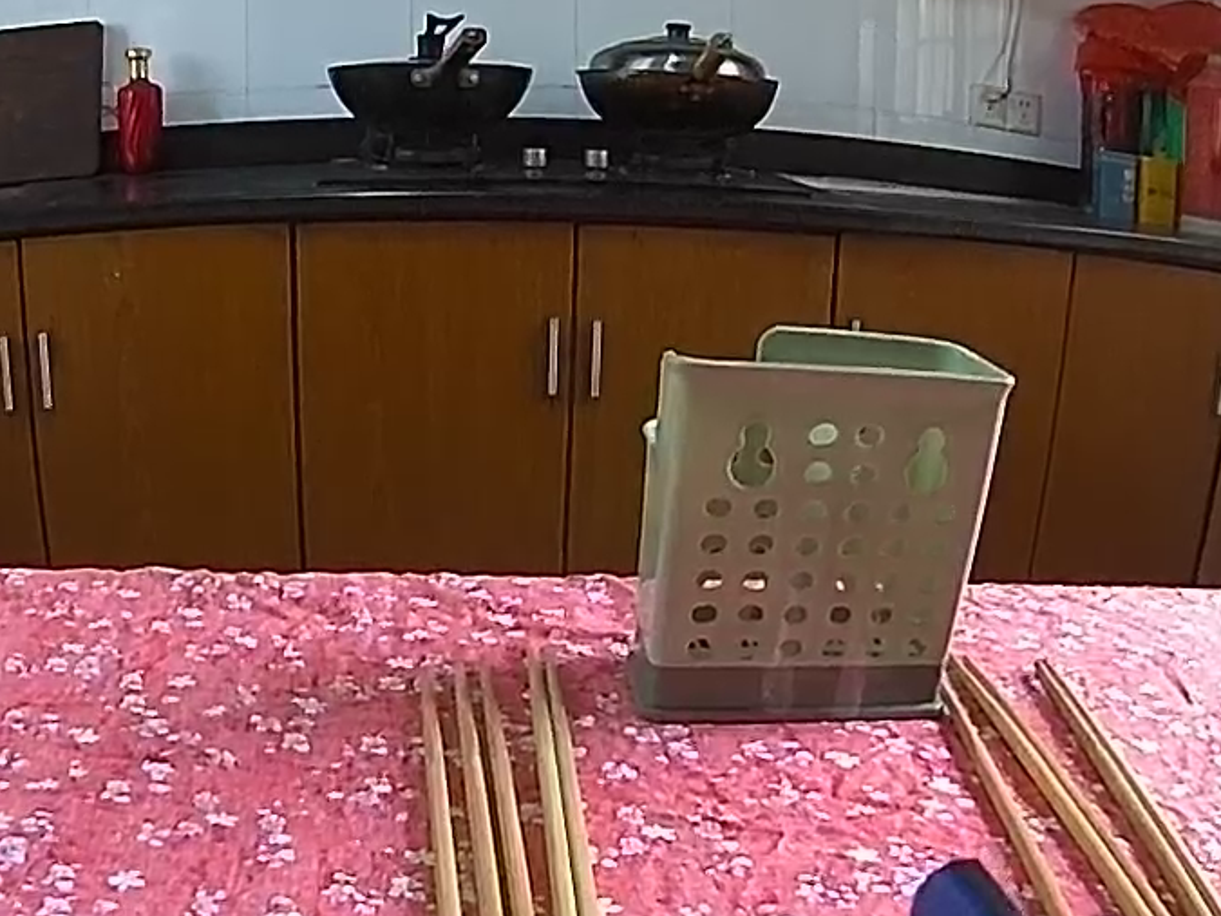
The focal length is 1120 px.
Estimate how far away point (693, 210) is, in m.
1.444
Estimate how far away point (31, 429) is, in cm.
150.6
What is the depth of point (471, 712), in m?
0.429
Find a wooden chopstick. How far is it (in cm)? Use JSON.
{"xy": [442, 831], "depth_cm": 35.4}
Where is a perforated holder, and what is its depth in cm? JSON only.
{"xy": [814, 496], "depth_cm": 39.2}
